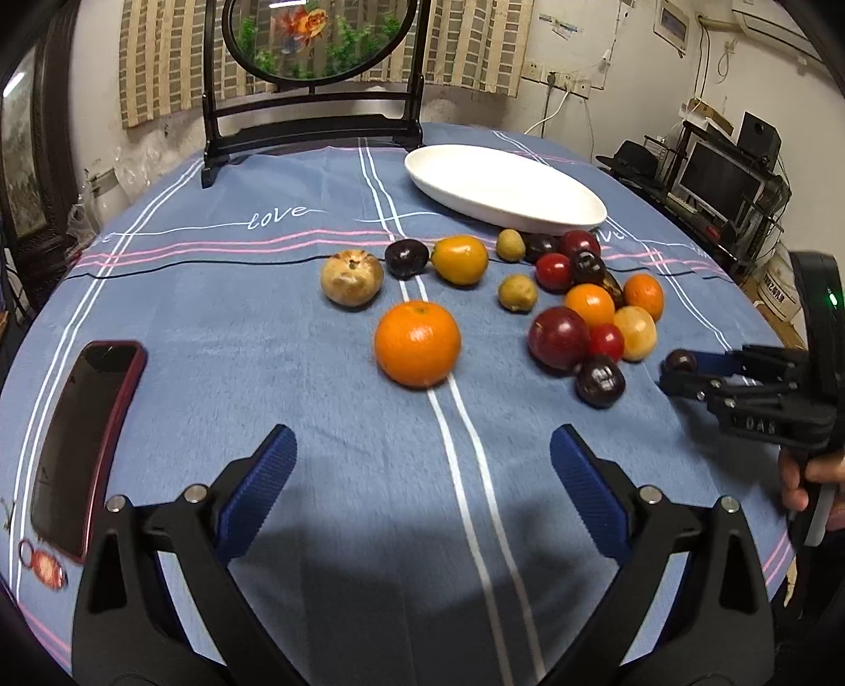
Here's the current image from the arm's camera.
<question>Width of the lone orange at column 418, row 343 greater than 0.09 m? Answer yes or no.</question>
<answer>No</answer>
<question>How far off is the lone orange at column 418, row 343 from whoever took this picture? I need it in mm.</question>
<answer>154 mm</answer>
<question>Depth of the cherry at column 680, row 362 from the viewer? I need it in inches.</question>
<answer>7.2 in</answer>
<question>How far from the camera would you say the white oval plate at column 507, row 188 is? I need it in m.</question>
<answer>0.394 m</answer>
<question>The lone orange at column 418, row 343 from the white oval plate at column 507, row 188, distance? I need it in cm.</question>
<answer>33.4 cm</answer>
